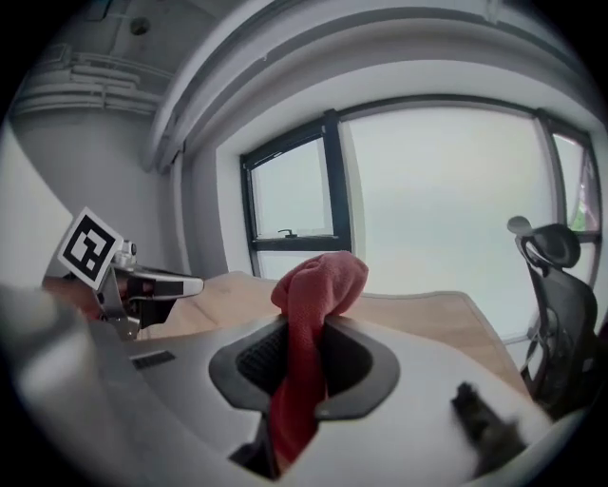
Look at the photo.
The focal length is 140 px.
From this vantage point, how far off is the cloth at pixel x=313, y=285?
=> 0.095 meters
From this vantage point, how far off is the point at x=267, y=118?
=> 0.779 meters
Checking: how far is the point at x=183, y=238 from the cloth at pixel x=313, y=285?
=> 1.778 meters
